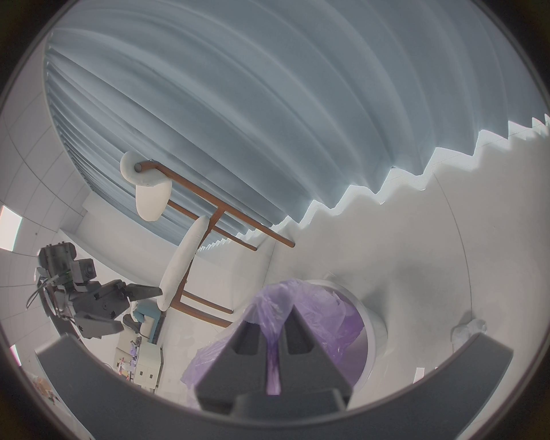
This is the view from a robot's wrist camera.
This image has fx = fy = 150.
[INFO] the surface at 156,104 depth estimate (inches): 14
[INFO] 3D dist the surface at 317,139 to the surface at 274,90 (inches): 8
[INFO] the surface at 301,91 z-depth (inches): 11
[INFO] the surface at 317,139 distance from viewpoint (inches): 18
